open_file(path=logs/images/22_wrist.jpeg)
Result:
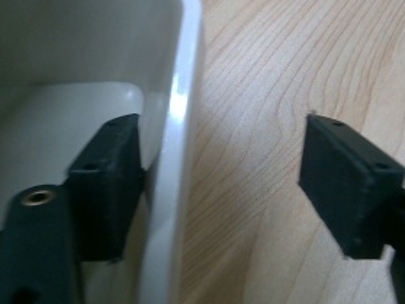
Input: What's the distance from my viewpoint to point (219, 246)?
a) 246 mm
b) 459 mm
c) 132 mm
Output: c
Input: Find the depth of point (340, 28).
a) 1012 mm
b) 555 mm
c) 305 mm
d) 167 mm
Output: d
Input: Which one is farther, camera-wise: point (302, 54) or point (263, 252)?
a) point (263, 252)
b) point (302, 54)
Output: b
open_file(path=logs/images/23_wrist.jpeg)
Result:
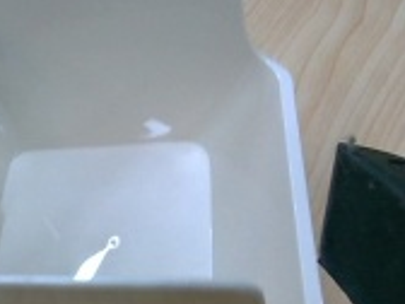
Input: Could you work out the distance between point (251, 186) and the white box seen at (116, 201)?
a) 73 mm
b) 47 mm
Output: a
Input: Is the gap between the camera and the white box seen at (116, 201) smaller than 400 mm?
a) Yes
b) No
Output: a
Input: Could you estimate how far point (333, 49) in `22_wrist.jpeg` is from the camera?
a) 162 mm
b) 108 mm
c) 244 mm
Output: a
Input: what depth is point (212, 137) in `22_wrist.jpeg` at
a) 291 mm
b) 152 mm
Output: b
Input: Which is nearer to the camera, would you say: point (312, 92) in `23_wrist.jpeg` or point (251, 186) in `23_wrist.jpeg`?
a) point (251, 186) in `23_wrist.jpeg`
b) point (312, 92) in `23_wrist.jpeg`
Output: a
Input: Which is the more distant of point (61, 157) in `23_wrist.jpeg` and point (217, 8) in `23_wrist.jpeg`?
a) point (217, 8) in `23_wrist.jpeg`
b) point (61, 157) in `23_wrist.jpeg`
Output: b
